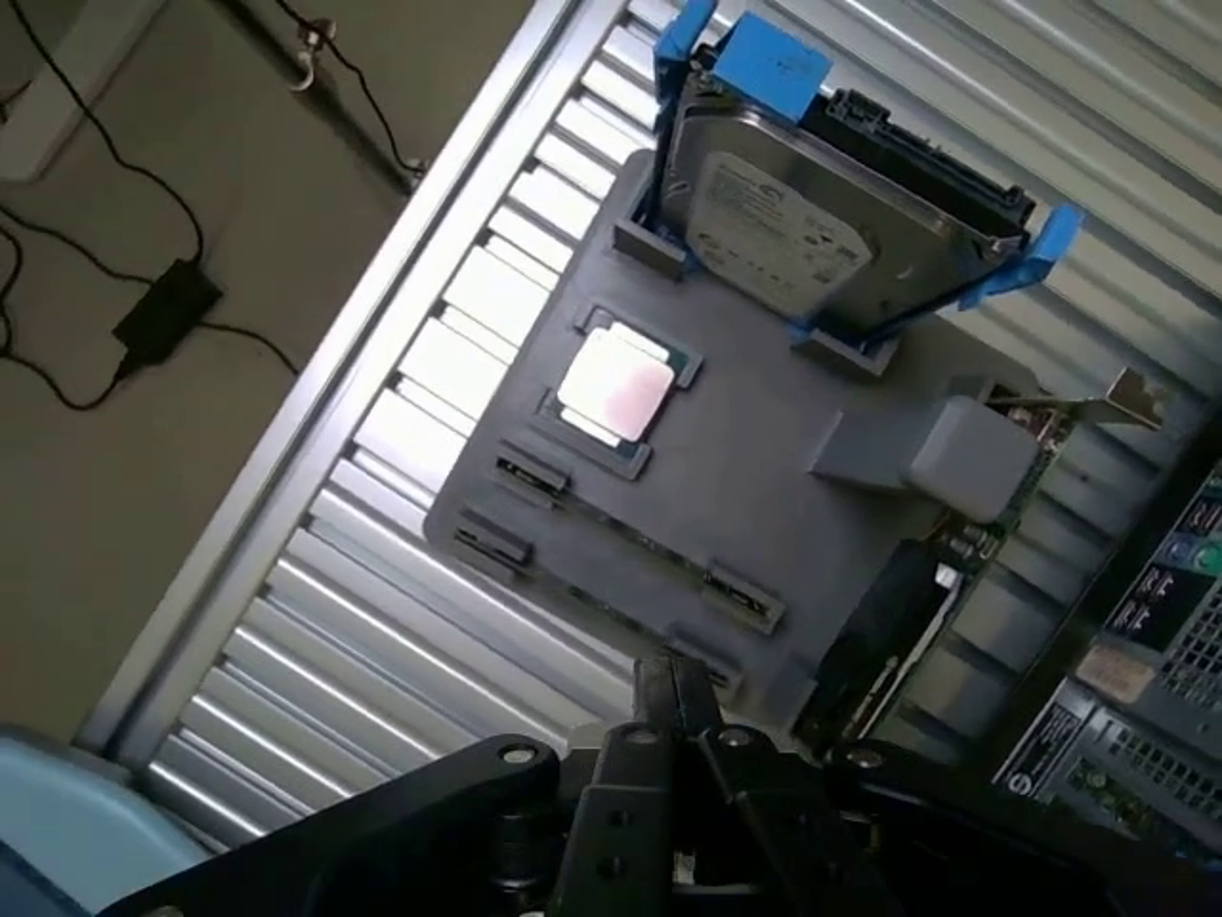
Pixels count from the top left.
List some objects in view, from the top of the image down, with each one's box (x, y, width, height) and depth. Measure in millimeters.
- gray plastic tray: [424, 155, 613, 573]; 346 mm
- black power adapter: [113, 260, 108, 114]; 1204 mm
- light blue chair: [0, 730, 208, 187]; 322 mm

